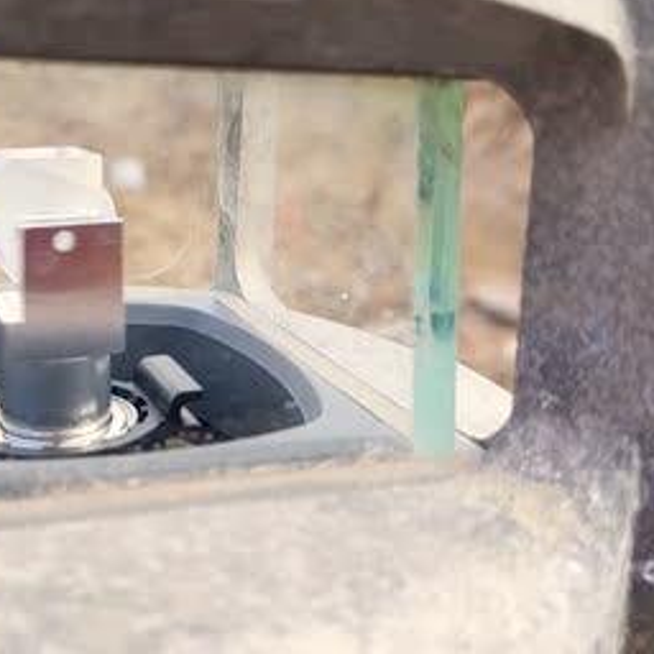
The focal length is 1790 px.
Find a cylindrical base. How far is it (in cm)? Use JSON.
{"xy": [54, 394], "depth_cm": 21.0}
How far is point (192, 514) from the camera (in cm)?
17.7
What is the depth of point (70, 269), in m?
0.203
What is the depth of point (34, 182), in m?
0.211
